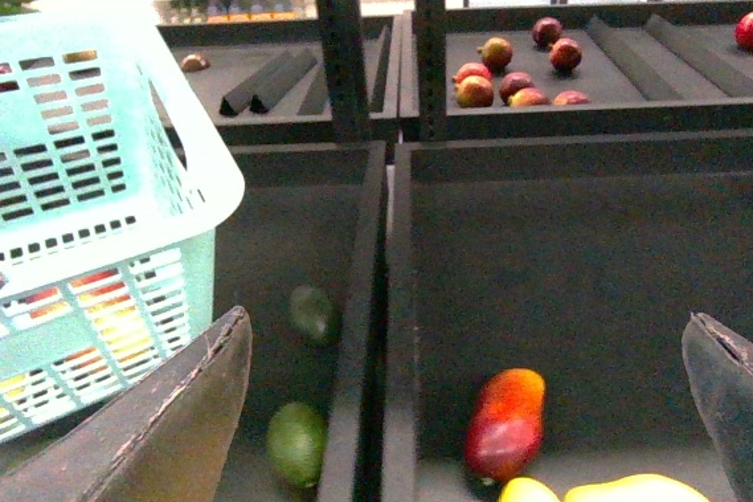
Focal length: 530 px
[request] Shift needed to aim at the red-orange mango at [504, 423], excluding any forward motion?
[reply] Right 6.5 centimeters, down 34.0 centimeters.
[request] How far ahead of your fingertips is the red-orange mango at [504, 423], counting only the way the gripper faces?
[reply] 24.5 centimeters.
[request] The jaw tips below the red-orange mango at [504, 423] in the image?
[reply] No.
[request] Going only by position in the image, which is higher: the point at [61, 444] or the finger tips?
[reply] The finger tips.
